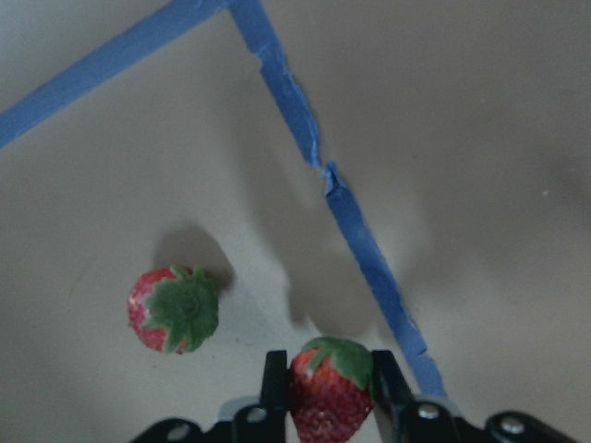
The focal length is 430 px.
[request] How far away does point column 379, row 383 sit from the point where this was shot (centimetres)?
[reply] 14
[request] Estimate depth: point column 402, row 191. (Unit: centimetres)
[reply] 15
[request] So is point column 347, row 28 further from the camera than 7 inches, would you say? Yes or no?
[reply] No.
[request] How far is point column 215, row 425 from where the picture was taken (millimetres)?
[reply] 118
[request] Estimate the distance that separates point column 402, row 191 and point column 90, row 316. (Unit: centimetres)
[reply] 14
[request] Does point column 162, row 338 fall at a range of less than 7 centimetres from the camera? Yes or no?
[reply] No.
